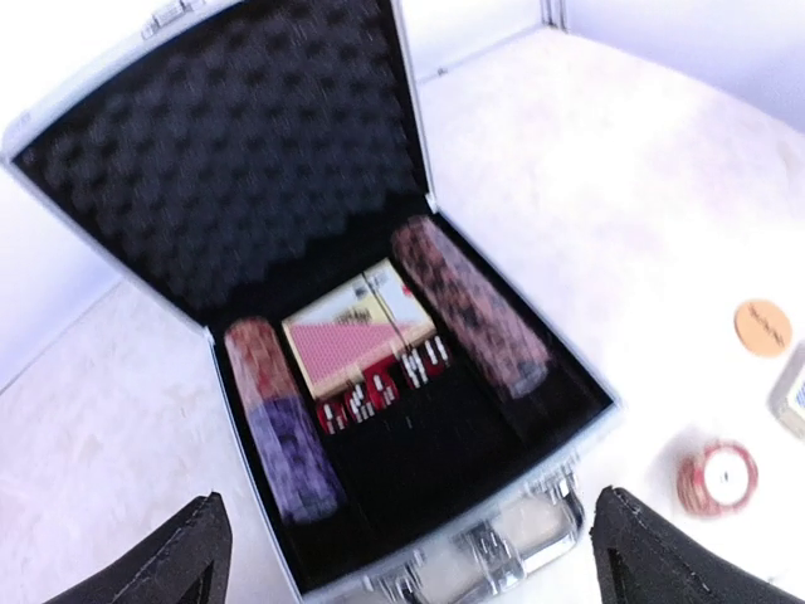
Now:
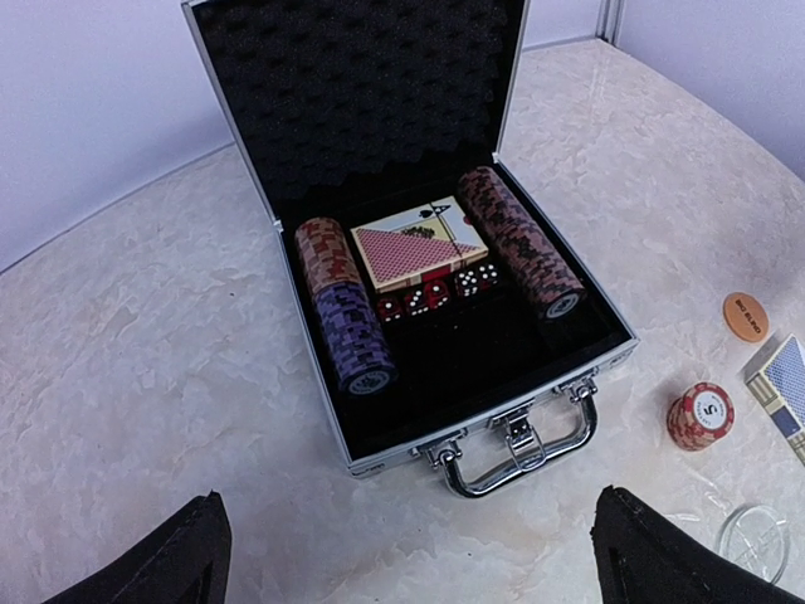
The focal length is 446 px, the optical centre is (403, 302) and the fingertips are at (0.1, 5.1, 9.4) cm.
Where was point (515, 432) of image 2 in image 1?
[484, 546]
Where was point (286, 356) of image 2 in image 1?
[239, 478]
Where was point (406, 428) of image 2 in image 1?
[357, 559]
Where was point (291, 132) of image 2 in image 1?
[183, 242]
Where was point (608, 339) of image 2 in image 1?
[584, 411]
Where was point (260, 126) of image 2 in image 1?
[147, 245]
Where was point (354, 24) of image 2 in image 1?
[199, 111]
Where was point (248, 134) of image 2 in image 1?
[135, 257]
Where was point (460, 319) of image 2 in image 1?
[415, 415]
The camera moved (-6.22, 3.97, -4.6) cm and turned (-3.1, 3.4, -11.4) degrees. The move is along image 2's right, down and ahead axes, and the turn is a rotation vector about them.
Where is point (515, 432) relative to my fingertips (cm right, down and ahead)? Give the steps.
Match in image 1: (484, 546)
Lens distortion: significant, but it mostly cancels in the depth
Corrected for the turn = (484, 546) rotated by (3.1, -3.4, 11.4) degrees = (410, 522)
Disparity in x = 410 - 515 = -105 px
Pixels from centre = 410 - 403 = 7 px
Depth = (focal length × move right - pixels from centre × move ahead) / disparity = (446 × (-6.22) - 7 × (-4.6)) / (-105) = (-2774.12 - (-32.2)) / (-105) = -2741.92 / (-105) = 26.1 cm
Right of the camera ≈ 6.9 cm
Down from the camera ≈ 8.0 cm
Offset = (right, down, depth) - fingertips = (6.9, 8.0, 26.1) - (0.1, 5.1, 9.4) = (6.8, 2.9, 16.7) cm
Between the fingers? no
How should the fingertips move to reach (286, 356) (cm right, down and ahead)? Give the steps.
Match in image 1: (239, 478)
Lens distortion: too large to triangulate
Depth ≈ 32.0 cm
Right of the camera ≈ -8.7 cm
Down from the camera ≈ 4.0 cm
Offset = (right, down, depth) - fingertips = (-8.7, 4.0, 32.0) - (0.1, 5.1, 9.4) = (-8.8, -1.1, 22.6) cm
Between the fingers? no
